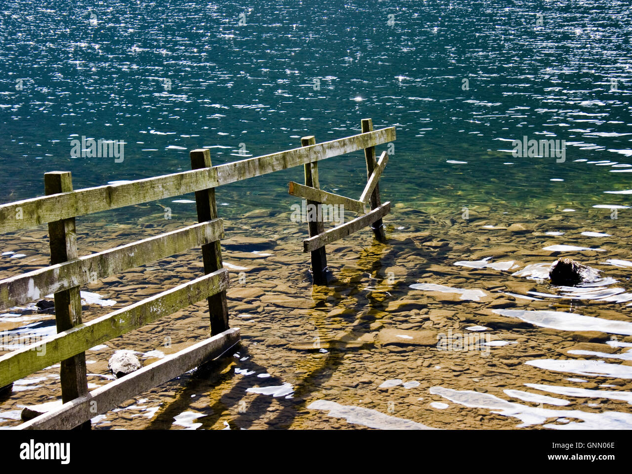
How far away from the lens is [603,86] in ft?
107

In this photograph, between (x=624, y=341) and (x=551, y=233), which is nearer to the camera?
(x=624, y=341)

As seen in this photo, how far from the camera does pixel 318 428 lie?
5.96m

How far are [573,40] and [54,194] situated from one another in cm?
5186

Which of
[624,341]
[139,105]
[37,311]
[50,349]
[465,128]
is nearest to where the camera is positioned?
[50,349]

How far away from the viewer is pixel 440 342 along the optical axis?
776 centimetres

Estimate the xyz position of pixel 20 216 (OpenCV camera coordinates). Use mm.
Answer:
(-2479, -172, 5259)

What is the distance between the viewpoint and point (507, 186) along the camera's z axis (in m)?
17.0

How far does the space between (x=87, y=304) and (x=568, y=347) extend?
6.75 meters

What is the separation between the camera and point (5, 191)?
1796 centimetres

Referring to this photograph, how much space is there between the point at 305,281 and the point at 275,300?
0.97 meters

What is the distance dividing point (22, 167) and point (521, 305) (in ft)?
59.3

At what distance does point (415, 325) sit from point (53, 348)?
184 inches

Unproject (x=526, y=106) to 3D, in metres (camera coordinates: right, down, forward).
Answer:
(9.92, -6.15, 29.51)

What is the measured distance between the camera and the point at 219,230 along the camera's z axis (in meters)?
7.77

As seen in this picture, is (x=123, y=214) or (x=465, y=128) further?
(x=465, y=128)

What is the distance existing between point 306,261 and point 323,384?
4.82 metres

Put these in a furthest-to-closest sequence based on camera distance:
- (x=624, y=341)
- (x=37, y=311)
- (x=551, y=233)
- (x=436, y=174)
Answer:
(x=436, y=174) > (x=551, y=233) > (x=37, y=311) > (x=624, y=341)

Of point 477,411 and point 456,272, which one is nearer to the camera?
point 477,411

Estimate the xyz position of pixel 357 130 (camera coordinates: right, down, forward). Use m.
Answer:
(1.77, -4.53, 26.72)

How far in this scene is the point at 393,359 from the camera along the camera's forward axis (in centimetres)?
738
